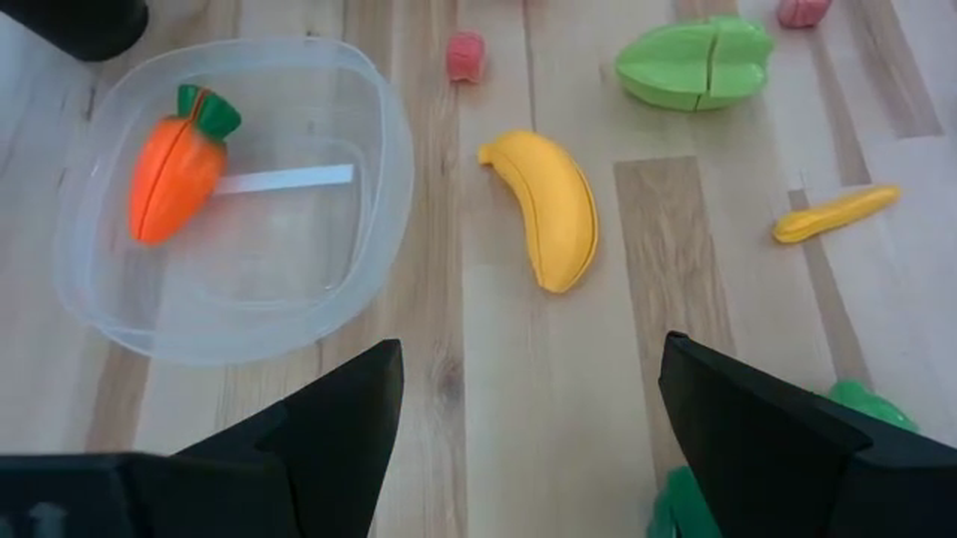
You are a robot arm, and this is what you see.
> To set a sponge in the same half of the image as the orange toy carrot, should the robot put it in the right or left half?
left
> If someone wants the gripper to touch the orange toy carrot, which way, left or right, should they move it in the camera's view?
left
